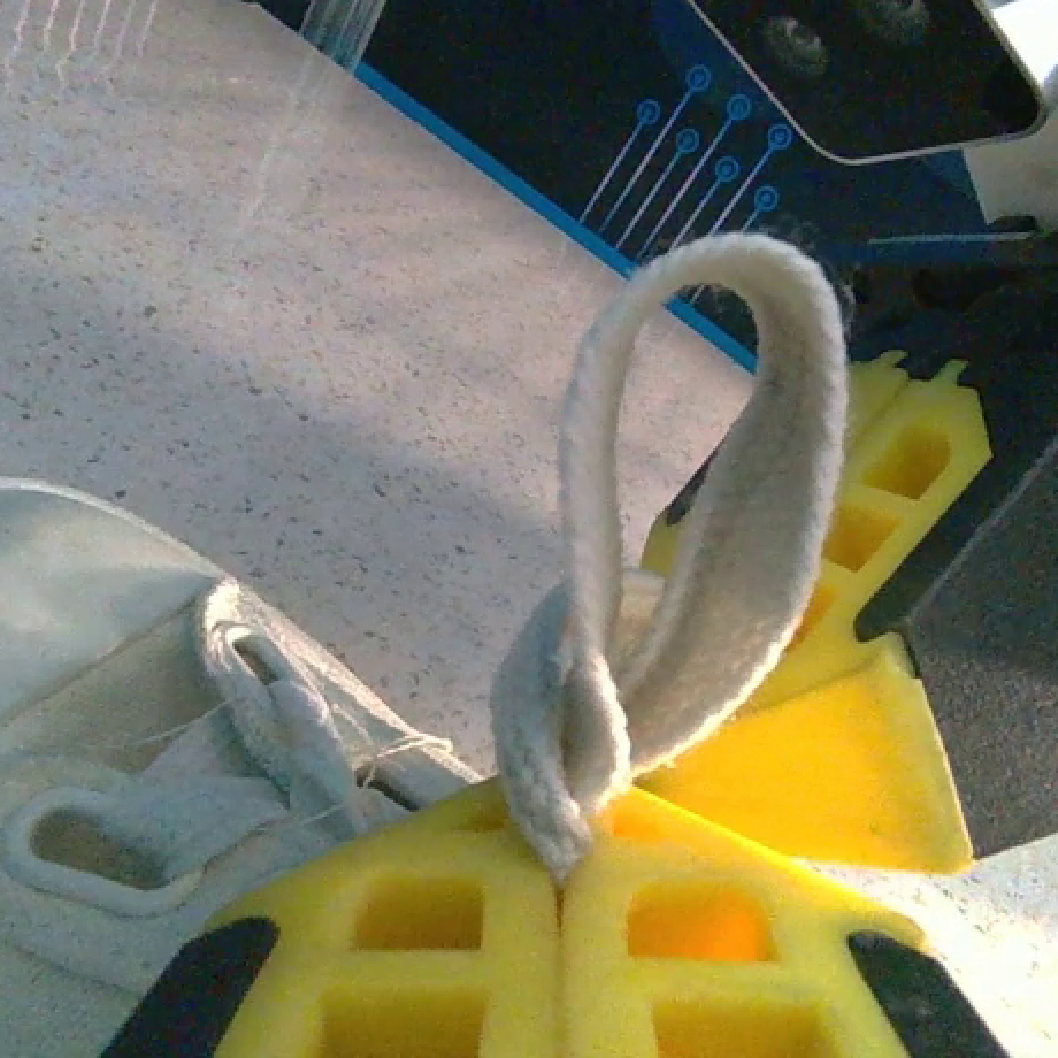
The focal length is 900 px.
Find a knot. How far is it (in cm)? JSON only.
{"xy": [631, 665], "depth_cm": 7.8}
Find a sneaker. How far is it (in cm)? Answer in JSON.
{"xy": [79, 741], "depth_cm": 11.8}
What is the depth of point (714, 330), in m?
0.672
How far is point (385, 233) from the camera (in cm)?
45.5
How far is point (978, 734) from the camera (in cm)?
9.7
